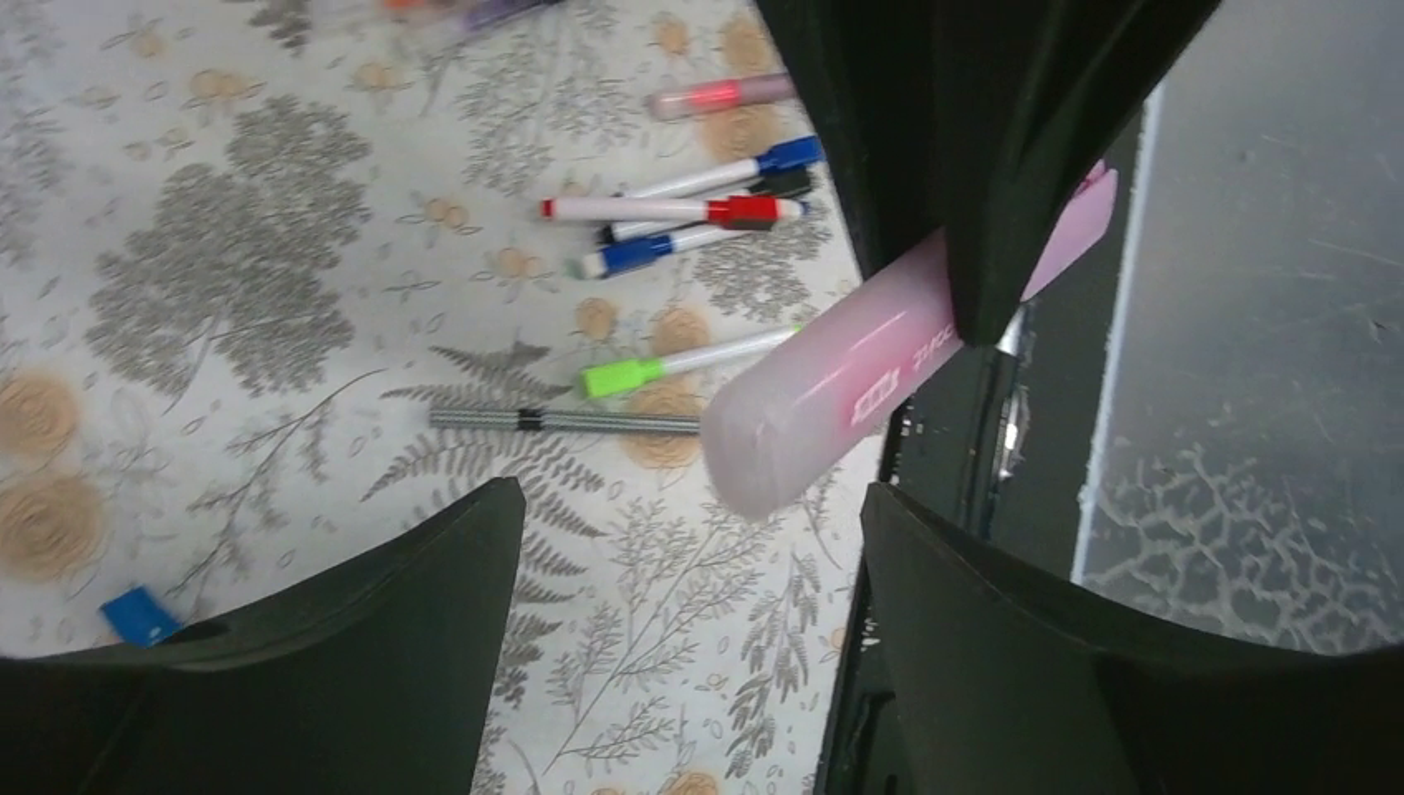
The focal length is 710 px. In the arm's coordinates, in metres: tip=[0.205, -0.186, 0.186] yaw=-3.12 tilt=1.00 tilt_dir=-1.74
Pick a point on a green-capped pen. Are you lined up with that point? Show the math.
Green-capped pen: pixel (606, 380)
Spot straight below the gripper: (694, 494)
Error right in the image ≈ 0.006 m, after correcting for the viewing angle (in raw pixels, the point is left of the landing spot)
Error up in the image ≈ 0.045 m
Image right, in the arm's axes = (cos(yaw), sin(yaw)) = (cos(-3.12), sin(-3.12)) = (-1.000, -0.022)
Image up, in the arm's axes = (-sin(yaw), cos(yaw)) = (0.022, -1.000)
Move = error right * image right + error up * image up = 0.006 * (-1.000, -0.022) + 0.045 * (0.022, -1.000) = (-0.005, -0.045) m
Goal = tip + move = (0.205, -0.186) + (-0.005, -0.045) = (0.200, -0.231) m
Distance to move = sqrt((-0.005)^2 + (-0.045)^2) = 0.045 m
Lined up (within 0.02 m)? 0.045 >= 0.02, so no
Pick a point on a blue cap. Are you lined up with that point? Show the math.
Blue cap: pixel (797, 153)
Spot straight below the gripper: (694, 494)
Error right in the image ≈ 0.092 m
Error up in the image ≈ 0.155 m
Image right, in the arm's axes = (cos(yaw), sin(yaw)) = (cos(-3.12), sin(-3.12)) = (-1.000, -0.022)
Image up, in the arm's axes = (-sin(yaw), cos(yaw)) = (0.022, -1.000)
Move = error right * image right + error up * image up = 0.092 * (-1.000, -0.022) + 0.155 * (0.022, -1.000) = (-0.089, -0.157) m
Goal = tip + move = (0.205, -0.186) + (-0.089, -0.157) = (0.116, -0.343) m
Distance to move = sqrt((-0.089)^2 + (-0.157)^2) = 0.180 m
Lined up (within 0.02 m)? 0.180 >= 0.02, so no
